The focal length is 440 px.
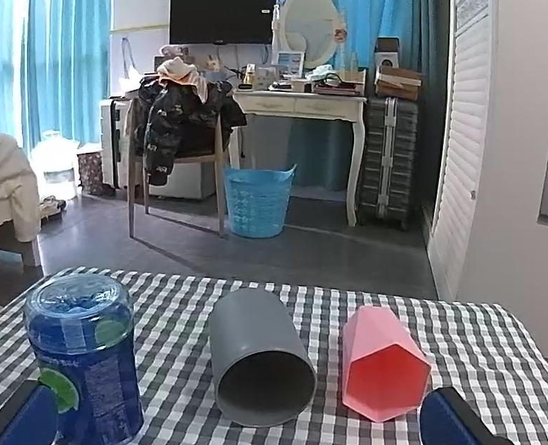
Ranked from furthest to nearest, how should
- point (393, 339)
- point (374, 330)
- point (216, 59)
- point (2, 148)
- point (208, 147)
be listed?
1. point (216, 59)
2. point (208, 147)
3. point (2, 148)
4. point (374, 330)
5. point (393, 339)

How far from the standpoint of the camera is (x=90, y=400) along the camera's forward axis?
0.770 ft

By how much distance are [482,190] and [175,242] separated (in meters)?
1.420

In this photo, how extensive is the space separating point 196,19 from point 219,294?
2663 millimetres

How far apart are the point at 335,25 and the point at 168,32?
1170 mm

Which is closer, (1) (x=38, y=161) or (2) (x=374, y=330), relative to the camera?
(2) (x=374, y=330)

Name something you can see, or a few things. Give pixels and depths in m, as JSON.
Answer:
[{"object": "grey cylindrical cup", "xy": [259, 369], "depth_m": 0.346}, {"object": "pink faceted cup", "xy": [383, 369], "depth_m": 0.294}, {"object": "blue printed plastic cup", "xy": [89, 366], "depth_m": 0.228}]

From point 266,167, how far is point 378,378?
261.1cm

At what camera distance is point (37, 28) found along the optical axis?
3.105 m

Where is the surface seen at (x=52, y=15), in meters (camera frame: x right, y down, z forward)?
(-1.820, -1.800, 3.060)

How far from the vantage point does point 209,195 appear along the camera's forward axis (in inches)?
108.09

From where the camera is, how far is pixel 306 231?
7.505 ft

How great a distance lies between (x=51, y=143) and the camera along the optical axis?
272.1 cm

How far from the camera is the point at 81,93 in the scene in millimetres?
3209

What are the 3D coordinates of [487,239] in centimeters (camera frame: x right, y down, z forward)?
(61.5, 3.8, 115.4)

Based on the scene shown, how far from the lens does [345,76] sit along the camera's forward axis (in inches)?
93.20

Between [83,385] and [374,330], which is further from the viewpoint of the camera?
[374,330]

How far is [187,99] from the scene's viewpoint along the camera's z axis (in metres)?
1.754
